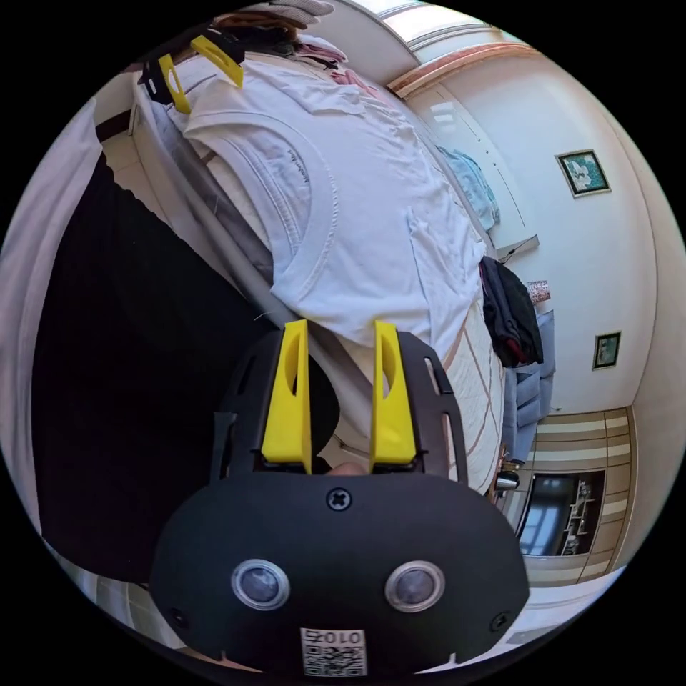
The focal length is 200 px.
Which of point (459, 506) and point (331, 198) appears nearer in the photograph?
point (459, 506)

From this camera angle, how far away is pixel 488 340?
48.1cm

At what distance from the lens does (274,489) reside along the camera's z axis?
0.151 feet

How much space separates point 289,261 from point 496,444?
0.68m

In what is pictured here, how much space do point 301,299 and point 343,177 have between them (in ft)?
0.52

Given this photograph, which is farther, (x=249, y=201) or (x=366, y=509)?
(x=249, y=201)

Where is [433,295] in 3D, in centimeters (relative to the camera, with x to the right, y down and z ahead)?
(11.8, -7.1, 24.4)

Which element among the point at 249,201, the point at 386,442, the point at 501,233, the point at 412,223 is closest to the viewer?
the point at 386,442

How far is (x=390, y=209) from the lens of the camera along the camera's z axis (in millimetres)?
226

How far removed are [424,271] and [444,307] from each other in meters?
0.06

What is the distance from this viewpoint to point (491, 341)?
1.647ft

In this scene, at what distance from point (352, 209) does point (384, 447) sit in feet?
0.74

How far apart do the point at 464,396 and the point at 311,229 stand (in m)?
0.33

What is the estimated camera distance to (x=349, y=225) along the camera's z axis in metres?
0.19

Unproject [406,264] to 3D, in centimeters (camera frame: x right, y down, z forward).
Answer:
(7.6, -10.4, 22.5)

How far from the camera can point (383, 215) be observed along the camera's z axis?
0.21 m

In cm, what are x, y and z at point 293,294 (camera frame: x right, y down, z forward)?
(-4.6, -5.0, 17.6)

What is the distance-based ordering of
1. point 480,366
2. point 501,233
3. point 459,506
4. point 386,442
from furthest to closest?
point 501,233
point 480,366
point 386,442
point 459,506

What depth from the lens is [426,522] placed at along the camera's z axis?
39 millimetres

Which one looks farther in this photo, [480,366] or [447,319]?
[480,366]

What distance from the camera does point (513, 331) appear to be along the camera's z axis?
0.47 metres

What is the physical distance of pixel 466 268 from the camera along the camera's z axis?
42.0cm

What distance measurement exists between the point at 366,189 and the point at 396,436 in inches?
10.57
